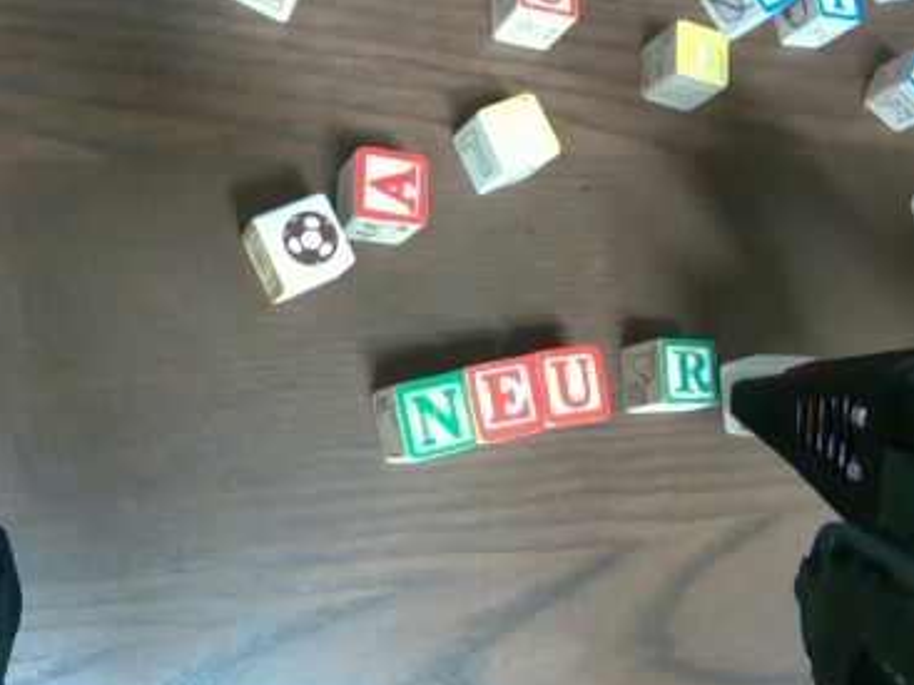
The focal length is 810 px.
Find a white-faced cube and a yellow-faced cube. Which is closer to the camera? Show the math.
White-faced cube: pixel (825, 13), depth ≈ 42.4 cm
Yellow-faced cube: pixel (686, 51), depth ≈ 38.5 cm
Depths: 38.5 < 42.4
Closer to the camera: yellow-faced cube
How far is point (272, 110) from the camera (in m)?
0.342
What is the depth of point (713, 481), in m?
0.374
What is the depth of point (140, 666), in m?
0.282
